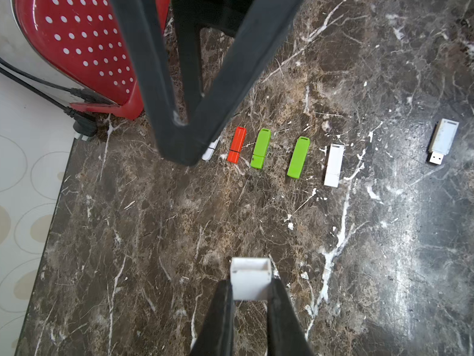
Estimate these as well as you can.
When the white usb cover seen at (249, 278) is moved to the white usb drive, does it go right or left in the photo?
right
i need to know: does the white usb drive go farther from the camera or closer to the camera when it's moved to the white usb cover seen at (249, 278)?
closer
Does the white usb cover seen at (249, 278) have a width smaller than 0.04 meters?
Yes
For moving the white usb cover seen at (249, 278) to the white usb drive, state the direction in the image: up or down.
up
